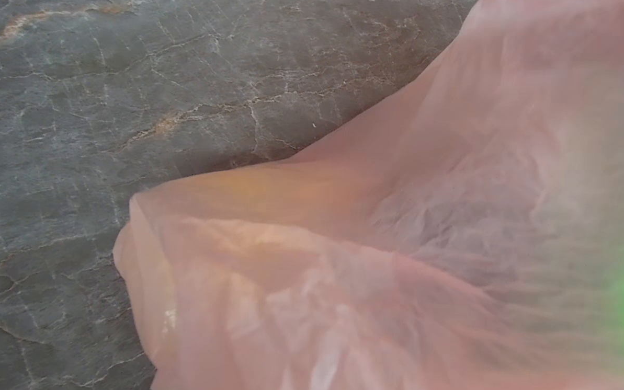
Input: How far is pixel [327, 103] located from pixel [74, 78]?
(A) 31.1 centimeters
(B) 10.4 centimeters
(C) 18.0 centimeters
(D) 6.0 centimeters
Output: C
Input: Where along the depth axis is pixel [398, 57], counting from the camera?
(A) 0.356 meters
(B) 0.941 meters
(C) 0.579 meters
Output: A
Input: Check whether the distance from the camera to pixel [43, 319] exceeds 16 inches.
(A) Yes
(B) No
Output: B
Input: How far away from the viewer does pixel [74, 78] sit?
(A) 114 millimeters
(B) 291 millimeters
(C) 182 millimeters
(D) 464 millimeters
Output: B
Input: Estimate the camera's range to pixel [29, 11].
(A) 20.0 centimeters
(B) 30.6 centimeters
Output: B
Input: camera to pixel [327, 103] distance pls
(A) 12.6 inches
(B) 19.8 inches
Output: A
